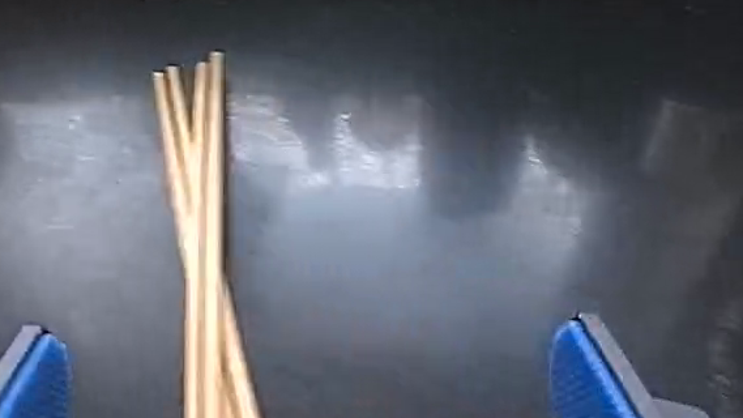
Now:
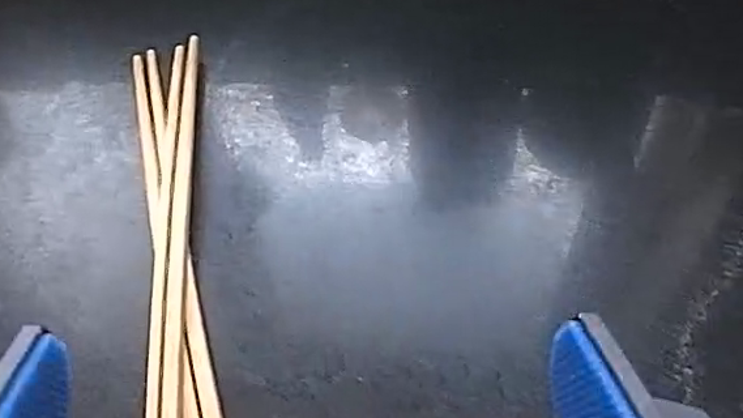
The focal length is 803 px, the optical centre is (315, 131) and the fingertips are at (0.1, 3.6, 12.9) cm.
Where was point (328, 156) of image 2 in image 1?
[357, 171]
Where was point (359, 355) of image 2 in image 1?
[397, 373]
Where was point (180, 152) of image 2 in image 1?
[209, 171]
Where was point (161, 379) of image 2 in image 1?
[200, 404]
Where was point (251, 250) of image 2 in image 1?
[284, 269]
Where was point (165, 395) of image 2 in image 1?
out of view
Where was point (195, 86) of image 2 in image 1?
[220, 103]
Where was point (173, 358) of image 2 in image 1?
[211, 382]
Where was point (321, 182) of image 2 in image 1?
[351, 197]
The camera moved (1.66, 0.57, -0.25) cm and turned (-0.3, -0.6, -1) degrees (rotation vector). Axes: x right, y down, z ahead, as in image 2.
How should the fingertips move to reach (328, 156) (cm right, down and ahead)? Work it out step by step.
In image 1: (357, 171)
Lens distortion: small
With the camera's turn undone = (357, 171) rotated by (0.3, 0.6, 1) degrees = (365, 168)
Shift in x = 365 - 328 = 37 px
Pixels from centre = 365 - 315 = 50 px
Depth = (focal length * move right - pixels from centre * move ahead) / shift = (803 * 1.66 - 50 * (-0.25)) / 37 = (1332.98 - (-12.5)) / 37 = 1345.48 / 37 = 36.4 cm
Right of the camera = (x - centre x) * depth / focal length = (328 - 315) * 36.4 / 803 = 0.6 cm
Down from the camera = (y - centre y) * depth / focal length = (156 - 131) * 36.4 / 803 = 1.1 cm
From the fingertips = (right, down, depth) - fingertips = (0.6, 1.1, 36.4) - (0.1, 3.6, 12.9) = (0.5, -2.5, 23.5) cm
Between the fingers? no
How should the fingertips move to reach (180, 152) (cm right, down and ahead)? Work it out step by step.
In image 1: (209, 171)
Lens distortion: small
With the camera's turn undone = (209, 171) rotated by (0.3, 0.6, 1) degrees = (217, 165)
Shift in x = 217 - 180 = 37 px
Pixels from centre = 217 - 315 = -98 px
Depth = (focal length * move right - pixels from centre * move ahead) / shift = (803 * 1.66 - (-98) * (-0.25)) / 37 = (1332.98 - 24.5) / 37 = 1308.48 / 37 = 35.4 cm
Right of the camera = (x - centre x) * depth / focal length = (180 - 315) * 35.4 / 803 = -6.0 cm
Down from the camera = (y - centre y) * depth / focal length = (152 - 131) * 35.4 / 803 = 0.9 cm
From the fingertips = (right, down, depth) - fingertips = (-6.0, 0.9, 35.4) - (0.1, 3.6, 12.9) = (-6.1, -2.7, 22.5) cm
Between the fingers? no
